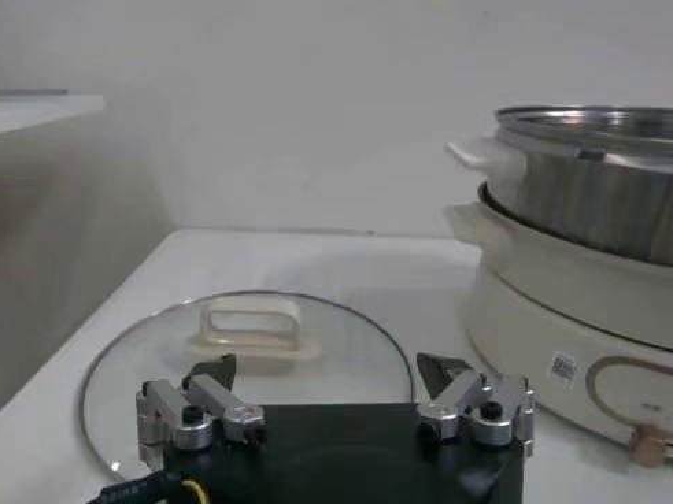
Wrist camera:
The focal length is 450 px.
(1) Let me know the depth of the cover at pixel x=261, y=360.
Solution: 40.8 centimeters
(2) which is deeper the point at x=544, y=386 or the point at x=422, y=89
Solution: the point at x=422, y=89
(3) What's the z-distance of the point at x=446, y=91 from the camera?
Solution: 65.6 centimeters
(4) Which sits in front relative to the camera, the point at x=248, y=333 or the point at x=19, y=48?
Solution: the point at x=248, y=333
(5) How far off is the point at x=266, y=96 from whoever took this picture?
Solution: 65.2 centimeters
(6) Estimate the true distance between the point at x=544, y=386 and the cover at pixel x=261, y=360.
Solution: 23.6 centimeters
